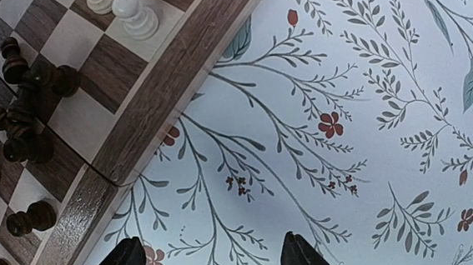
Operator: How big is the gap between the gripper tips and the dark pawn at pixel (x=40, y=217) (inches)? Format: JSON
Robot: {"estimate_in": 3.5}
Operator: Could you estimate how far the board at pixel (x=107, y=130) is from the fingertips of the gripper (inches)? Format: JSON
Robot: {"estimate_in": 2.9}
